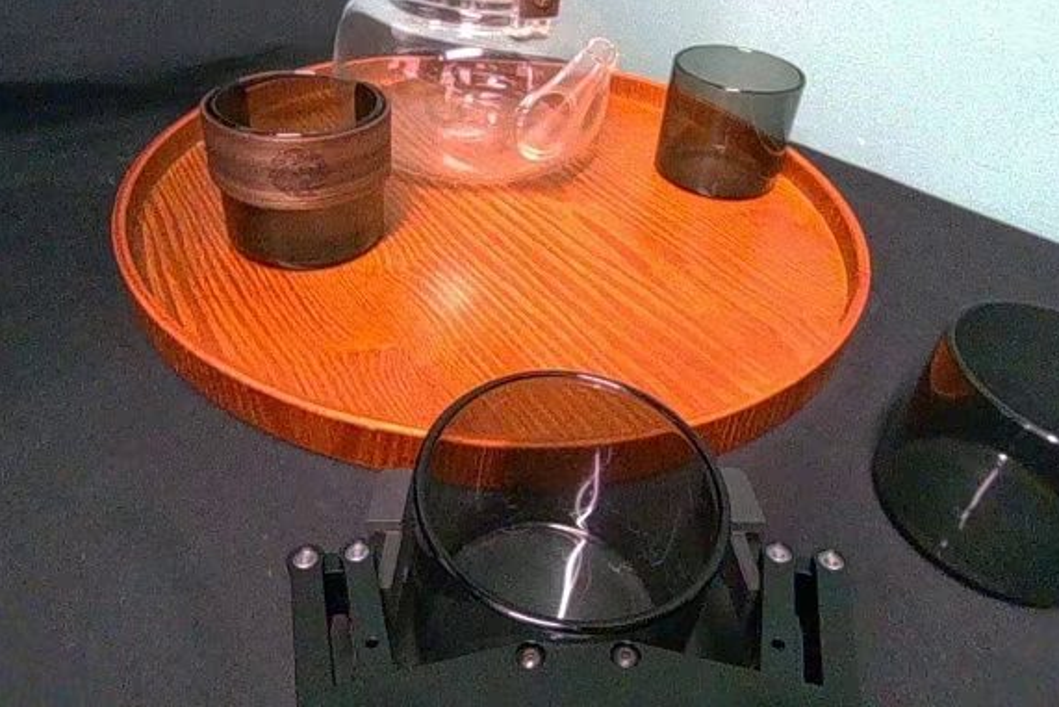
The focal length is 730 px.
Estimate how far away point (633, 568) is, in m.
0.188
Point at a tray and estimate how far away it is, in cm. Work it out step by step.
Location: (720, 307)
Opposite edges: (127, 287), (866, 254)
Span in the image = √((866 - 127)² + (287 - 254)²) = 740 px
Real span ≈ 29.1 cm
Depth = focal length × real span / span in the image = 730 × 29.1 / 740 = 28.7 cm
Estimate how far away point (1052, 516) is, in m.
0.184
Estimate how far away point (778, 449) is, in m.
0.243
